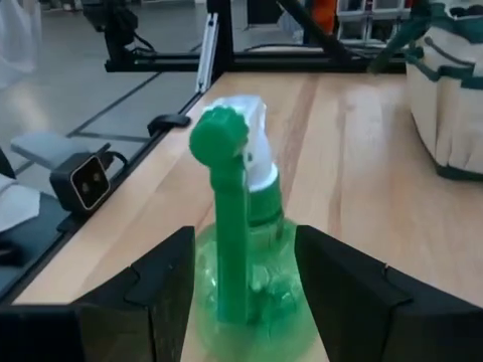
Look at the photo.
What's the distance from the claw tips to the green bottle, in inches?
0.4 inches

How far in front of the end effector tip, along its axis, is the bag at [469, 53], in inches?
7.0 inches

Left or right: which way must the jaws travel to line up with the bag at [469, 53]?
right

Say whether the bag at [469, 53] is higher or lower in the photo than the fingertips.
higher

